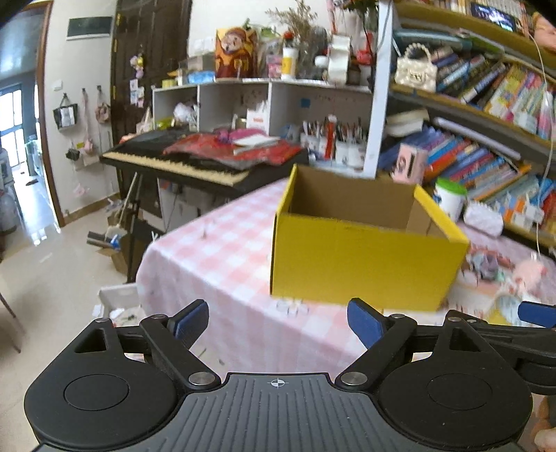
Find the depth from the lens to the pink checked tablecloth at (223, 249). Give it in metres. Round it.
0.41 metres

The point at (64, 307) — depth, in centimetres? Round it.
108 centimetres

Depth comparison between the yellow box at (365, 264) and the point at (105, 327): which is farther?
the yellow box at (365, 264)

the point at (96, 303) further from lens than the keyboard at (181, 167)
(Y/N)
Y

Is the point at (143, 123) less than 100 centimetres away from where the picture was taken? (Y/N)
N

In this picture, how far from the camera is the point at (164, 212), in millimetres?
1459 millimetres

